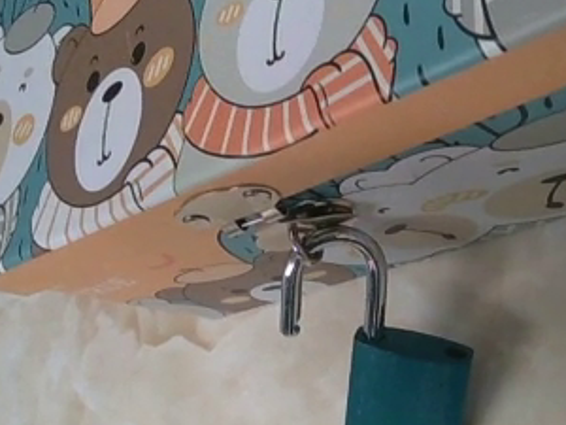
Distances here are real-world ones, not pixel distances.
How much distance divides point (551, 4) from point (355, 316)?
11.5 cm

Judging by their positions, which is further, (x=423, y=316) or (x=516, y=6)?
(x=423, y=316)

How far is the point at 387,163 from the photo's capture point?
0.399ft

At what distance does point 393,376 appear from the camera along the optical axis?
0.496 feet

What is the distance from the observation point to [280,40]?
0.391 feet

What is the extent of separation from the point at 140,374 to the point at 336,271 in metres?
0.092

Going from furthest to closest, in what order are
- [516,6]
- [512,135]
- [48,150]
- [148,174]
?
1. [48,150]
2. [148,174]
3. [512,135]
4. [516,6]

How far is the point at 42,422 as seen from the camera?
0.277 metres

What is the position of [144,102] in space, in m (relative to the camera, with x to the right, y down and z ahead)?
(-0.026, -0.021, 0.144)

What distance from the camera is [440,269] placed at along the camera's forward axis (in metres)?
0.174

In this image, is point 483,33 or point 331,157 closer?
point 483,33

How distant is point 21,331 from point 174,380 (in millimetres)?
101

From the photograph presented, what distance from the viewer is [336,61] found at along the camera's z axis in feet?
0.358

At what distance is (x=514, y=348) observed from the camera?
0.156 meters

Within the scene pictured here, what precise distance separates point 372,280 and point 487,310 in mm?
30

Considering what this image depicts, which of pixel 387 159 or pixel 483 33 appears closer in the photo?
pixel 483 33

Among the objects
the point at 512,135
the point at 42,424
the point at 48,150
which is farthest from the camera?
the point at 42,424

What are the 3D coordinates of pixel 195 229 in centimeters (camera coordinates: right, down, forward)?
(-1.7, 0.3, 14.5)

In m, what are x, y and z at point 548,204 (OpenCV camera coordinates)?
(0.054, -0.001, 0.146)

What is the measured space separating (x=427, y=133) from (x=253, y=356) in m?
0.115

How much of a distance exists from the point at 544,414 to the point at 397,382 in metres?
0.030

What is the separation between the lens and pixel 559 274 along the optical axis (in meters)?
0.153

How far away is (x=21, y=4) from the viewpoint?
0.656ft
